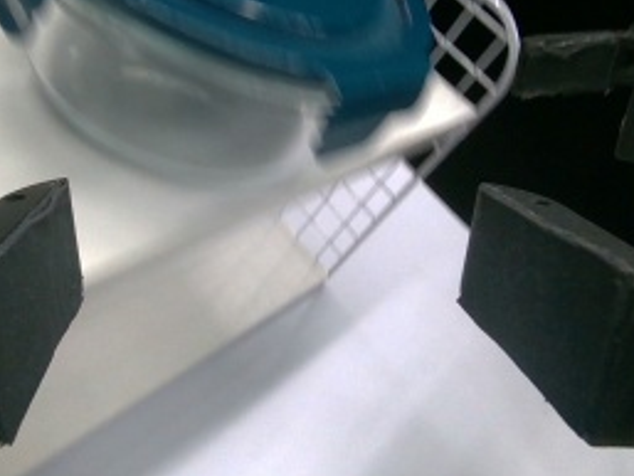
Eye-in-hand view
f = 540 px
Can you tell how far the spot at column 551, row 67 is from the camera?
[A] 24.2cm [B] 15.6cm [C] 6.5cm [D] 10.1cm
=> [A]
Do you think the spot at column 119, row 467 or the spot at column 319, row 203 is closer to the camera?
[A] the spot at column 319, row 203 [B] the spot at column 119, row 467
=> [B]
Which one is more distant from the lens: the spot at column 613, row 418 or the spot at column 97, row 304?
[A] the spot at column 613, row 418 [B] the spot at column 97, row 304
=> [B]
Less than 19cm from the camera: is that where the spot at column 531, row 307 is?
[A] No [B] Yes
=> [B]
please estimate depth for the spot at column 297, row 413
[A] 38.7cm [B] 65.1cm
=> [A]
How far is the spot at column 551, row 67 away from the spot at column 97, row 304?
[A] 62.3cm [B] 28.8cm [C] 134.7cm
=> [B]
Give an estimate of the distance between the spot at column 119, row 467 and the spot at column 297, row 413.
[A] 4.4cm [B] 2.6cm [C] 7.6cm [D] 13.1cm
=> [D]
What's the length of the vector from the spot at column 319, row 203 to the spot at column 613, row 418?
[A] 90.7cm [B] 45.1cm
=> [B]
